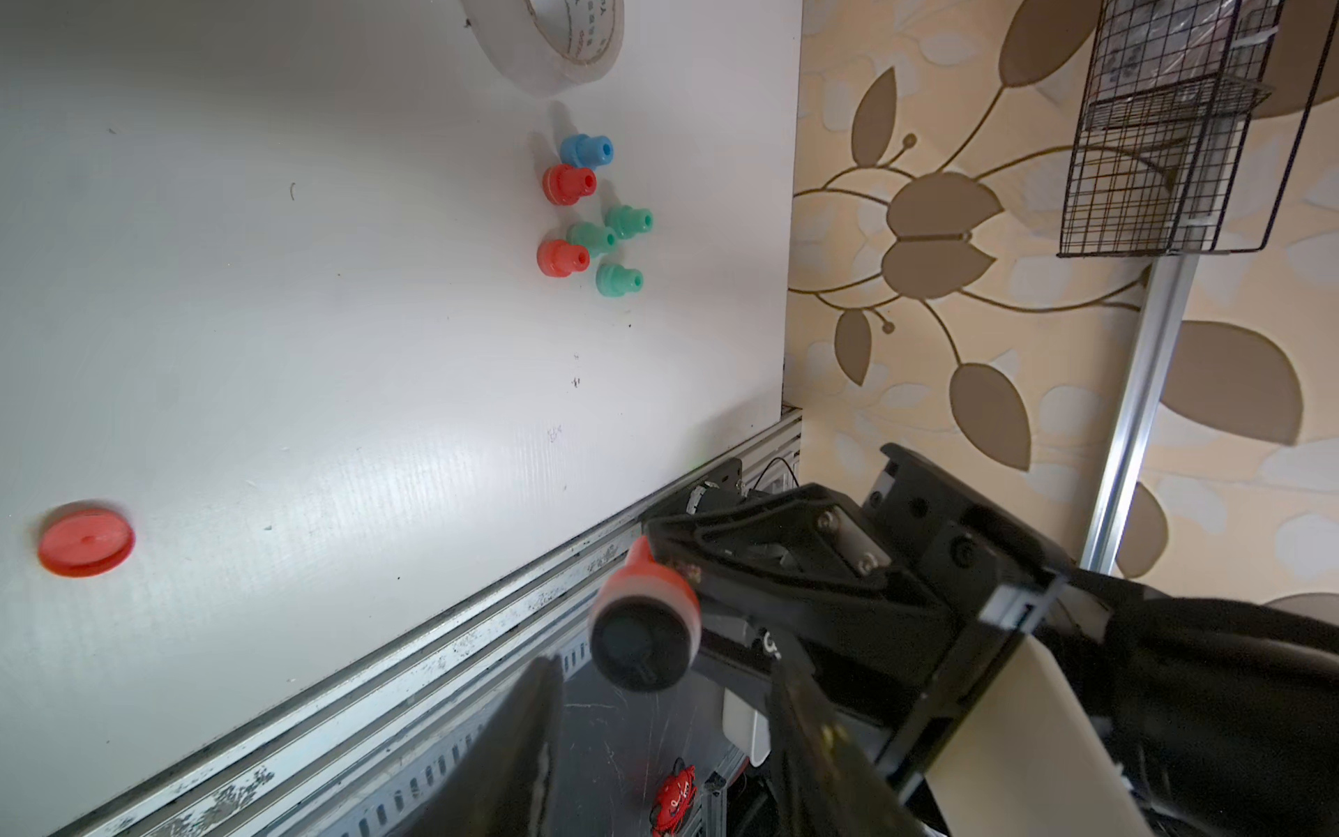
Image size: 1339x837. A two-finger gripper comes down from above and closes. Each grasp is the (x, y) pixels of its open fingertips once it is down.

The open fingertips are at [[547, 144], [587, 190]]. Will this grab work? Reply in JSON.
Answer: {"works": true}

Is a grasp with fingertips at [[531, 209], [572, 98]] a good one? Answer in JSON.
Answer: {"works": false, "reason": "slips"}

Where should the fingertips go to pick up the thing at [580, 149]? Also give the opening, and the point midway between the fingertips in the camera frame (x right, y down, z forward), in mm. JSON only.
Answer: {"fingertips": [[555, 226], [587, 114]], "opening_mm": 86, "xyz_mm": [-72, -175, 354]}

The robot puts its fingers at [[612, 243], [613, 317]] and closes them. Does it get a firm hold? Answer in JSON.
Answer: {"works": true}

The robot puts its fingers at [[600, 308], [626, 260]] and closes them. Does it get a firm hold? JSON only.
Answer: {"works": true}

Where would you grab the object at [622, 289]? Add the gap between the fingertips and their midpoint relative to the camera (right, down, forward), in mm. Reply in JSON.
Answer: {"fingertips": [[591, 303], [630, 259]], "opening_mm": 58, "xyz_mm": [-48, -110, 404]}

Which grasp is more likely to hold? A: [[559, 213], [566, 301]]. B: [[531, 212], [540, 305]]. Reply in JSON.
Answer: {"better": "A", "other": "misses"}

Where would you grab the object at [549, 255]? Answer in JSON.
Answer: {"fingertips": [[547, 207], [568, 306]]}

